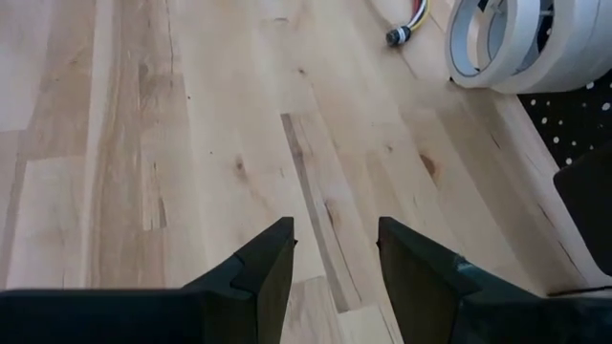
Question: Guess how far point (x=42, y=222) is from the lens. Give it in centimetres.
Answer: 23.6 cm.

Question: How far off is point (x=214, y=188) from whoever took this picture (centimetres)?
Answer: 27.0 cm.

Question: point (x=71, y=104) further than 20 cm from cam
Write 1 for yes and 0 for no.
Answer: 1

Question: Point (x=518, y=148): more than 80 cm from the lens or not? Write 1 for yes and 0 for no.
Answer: 0

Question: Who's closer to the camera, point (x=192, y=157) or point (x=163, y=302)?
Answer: Point (x=163, y=302).

